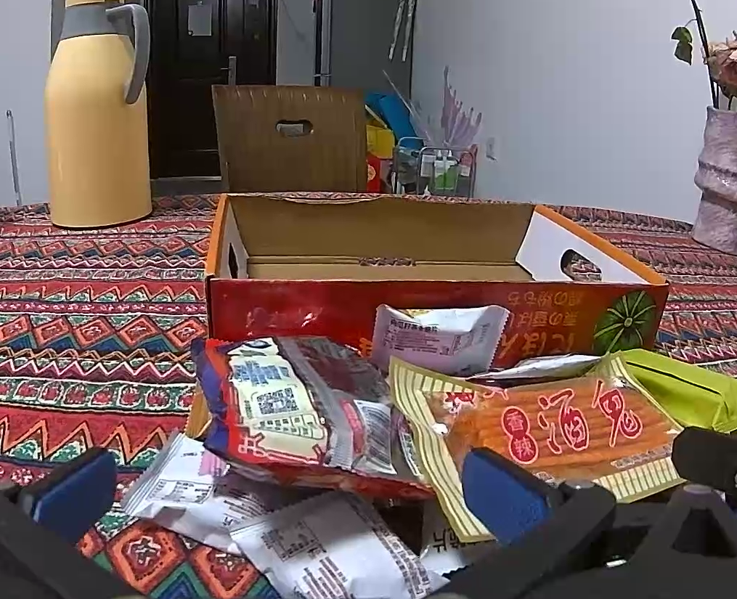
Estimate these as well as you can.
Input: What's the z-distance of the lime green packet at x=692, y=390 from the camera (centimetres)? Digits only.
Output: 26.0
Input: camera to the gold-edged orange snack packet at x=554, y=426 distance pls
Measure in centimetres. Digits only.
Output: 22.5
Input: Distance from the point at x=300, y=415 to the surface at x=677, y=80 (centimetres)? Digits only.
Output: 124.4
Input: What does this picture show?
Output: A pile of packaged snacks lies in front of an open, empty-looking cardboard box on a table with a colourful patterned cloth, with dark gripper parts at the bottom edge and a yellow jug and a vase behind.
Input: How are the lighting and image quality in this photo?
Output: The scene is evenly and brightly lit, and the image is mostly clear but slightly grainy.
